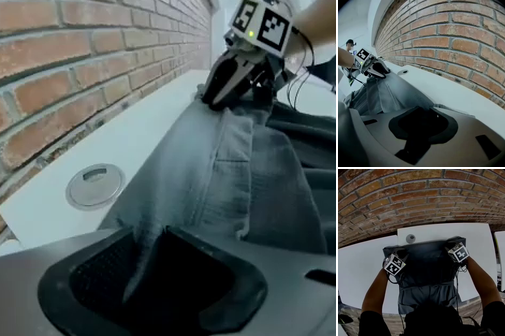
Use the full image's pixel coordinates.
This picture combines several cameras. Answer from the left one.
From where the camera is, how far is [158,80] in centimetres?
57.2

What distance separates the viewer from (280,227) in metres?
0.114

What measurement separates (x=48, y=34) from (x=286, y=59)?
0.375m

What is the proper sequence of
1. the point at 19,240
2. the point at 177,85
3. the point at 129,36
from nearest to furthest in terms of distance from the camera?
the point at 19,240
the point at 129,36
the point at 177,85

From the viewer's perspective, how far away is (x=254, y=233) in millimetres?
115

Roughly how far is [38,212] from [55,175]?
0.178ft

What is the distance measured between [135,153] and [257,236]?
157 millimetres

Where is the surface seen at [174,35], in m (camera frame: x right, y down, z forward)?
(0.046, -0.629, 0.632)

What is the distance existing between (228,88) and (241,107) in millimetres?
43

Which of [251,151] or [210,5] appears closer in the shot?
[251,151]

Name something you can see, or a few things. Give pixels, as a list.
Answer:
- cloth (232, 168)

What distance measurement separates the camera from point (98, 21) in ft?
0.769

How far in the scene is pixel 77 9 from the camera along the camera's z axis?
0.181 meters

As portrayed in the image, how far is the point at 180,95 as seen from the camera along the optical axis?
370 millimetres

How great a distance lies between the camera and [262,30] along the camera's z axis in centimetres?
16.2

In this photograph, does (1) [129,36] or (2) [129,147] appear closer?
(2) [129,147]

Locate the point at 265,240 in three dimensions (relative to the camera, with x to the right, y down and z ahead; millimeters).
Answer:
(77, 57, 116)

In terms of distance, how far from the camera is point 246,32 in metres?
0.179
